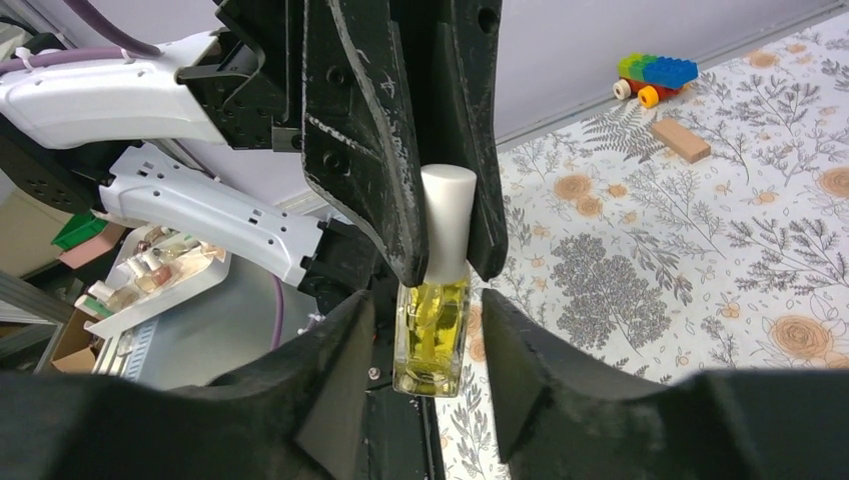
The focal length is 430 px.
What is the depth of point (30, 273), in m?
2.137
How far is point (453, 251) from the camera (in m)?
0.116
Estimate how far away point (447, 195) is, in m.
0.112
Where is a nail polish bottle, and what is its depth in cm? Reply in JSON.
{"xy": [145, 284], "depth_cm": 73.9}
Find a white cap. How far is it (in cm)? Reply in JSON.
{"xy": [450, 180], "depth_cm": 11.1}
